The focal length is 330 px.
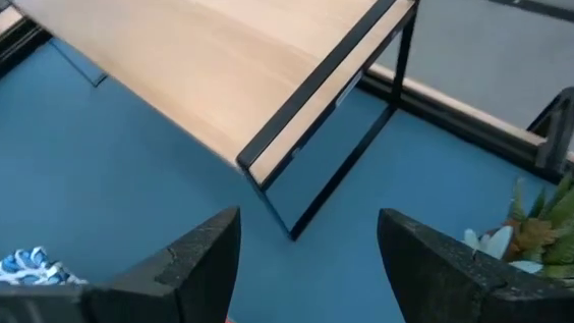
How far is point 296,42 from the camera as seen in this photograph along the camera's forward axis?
0.28 m

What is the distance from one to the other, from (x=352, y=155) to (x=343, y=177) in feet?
0.10

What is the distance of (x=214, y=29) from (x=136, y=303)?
30.7cm

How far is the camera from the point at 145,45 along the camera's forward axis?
32.4 cm

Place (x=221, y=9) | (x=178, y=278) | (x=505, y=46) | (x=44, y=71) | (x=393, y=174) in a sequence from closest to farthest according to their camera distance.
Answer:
(x=178, y=278), (x=221, y=9), (x=393, y=174), (x=44, y=71), (x=505, y=46)

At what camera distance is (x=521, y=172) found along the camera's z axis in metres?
0.36

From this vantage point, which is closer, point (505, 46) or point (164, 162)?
point (164, 162)

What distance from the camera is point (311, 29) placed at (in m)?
0.28

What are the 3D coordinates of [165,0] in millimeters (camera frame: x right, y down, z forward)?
(-131, -173, 352)

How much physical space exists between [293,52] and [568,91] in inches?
11.90

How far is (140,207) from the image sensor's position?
0.41 m

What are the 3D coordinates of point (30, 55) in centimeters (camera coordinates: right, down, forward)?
(-47.7, -19.6, 60.0)

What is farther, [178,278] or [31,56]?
[31,56]

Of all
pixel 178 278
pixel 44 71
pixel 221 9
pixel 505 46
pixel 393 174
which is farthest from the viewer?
pixel 505 46

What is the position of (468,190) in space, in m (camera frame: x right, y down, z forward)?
(0.194, 0.031, 0.355)

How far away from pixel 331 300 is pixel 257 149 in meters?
0.20

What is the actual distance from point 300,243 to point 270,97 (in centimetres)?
17.0

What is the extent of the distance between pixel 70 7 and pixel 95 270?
12.21 inches

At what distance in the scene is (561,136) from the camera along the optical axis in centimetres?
33.7

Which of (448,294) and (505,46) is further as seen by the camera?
(505,46)

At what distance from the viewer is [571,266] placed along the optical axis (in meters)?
0.22

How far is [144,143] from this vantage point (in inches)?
18.05

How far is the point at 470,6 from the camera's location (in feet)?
5.07
